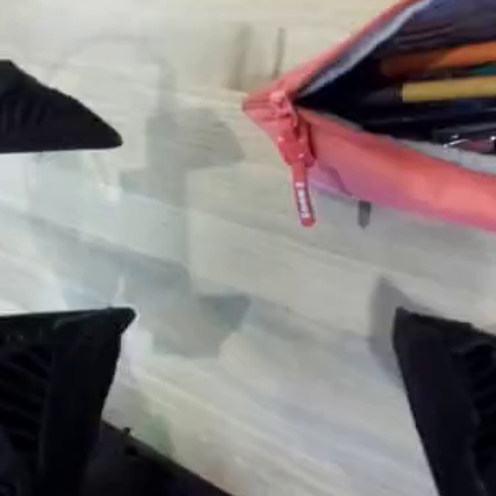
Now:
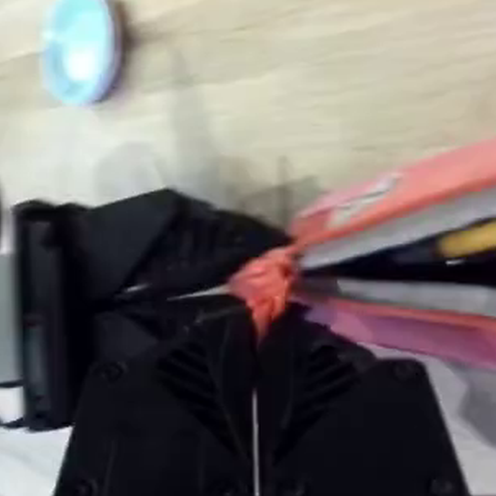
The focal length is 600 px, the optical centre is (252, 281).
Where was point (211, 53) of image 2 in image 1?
out of view
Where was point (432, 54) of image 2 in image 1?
out of view
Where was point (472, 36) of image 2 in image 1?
out of view
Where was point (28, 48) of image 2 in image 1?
out of view
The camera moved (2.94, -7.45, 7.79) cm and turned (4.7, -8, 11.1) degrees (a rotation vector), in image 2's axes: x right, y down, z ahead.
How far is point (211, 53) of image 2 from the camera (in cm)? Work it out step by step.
In image 1: out of view, so can't triangulate
Estimated depth ≈ 36.5 cm
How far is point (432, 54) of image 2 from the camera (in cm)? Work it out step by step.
In image 1: out of view, so can't triangulate
Estimated depth ≈ 27.7 cm
